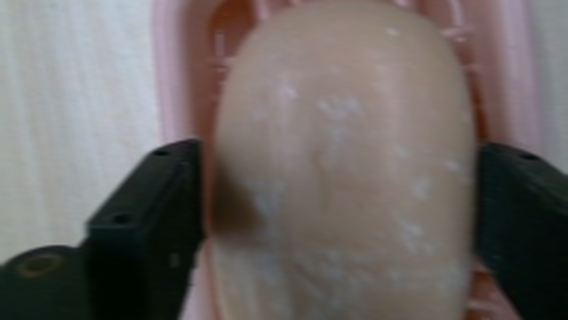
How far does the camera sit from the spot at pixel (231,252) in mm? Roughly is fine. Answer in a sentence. Along the camera's viewing axis, the spot at pixel (231,252) is 82 mm out.
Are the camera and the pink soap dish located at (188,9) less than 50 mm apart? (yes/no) no
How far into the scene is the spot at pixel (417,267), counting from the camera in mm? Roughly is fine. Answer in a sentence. The image puts the spot at pixel (417,267) at a depth of 76 mm.
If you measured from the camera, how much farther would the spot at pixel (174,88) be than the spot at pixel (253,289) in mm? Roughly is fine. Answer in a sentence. Seen from the camera, the spot at pixel (174,88) lies further off than the spot at pixel (253,289) by about 25 mm.
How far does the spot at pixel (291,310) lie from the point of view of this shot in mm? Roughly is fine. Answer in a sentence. The range from the camera to the spot at pixel (291,310) is 79 mm.
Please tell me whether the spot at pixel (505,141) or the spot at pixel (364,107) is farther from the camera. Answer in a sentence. Between the spot at pixel (505,141) and the spot at pixel (364,107), the greater distance from the camera belongs to the spot at pixel (505,141).
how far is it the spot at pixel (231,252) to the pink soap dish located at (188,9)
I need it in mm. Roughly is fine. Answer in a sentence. The 3D distance between the spot at pixel (231,252) and the pink soap dish located at (188,9) comes to 57 mm.
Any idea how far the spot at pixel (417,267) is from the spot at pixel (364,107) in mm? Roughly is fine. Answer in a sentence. The vector from the spot at pixel (417,267) to the spot at pixel (364,107) has a length of 27 mm.
